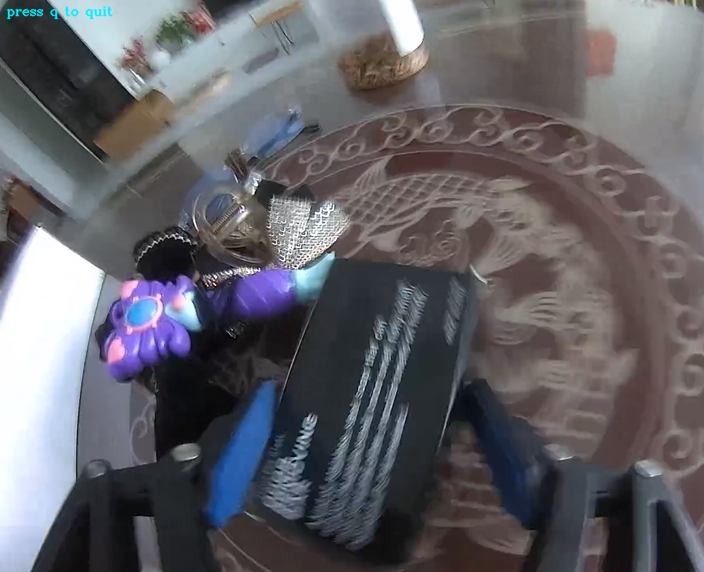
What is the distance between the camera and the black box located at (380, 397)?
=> Roughly 0.100 m
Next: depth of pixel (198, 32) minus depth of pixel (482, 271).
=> Roughly 1.802 m
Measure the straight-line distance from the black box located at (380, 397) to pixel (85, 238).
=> Roughly 0.546 m
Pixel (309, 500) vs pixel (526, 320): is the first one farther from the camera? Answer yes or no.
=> No
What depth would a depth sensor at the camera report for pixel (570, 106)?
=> Roughly 0.166 m
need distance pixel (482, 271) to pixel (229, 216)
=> Roughly 0.124 m
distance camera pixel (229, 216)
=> Roughly 0.160 m
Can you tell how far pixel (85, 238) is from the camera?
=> Roughly 0.413 m
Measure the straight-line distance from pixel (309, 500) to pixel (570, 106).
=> Roughly 0.255 m
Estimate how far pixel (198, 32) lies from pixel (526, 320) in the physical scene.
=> Roughly 3.048 m
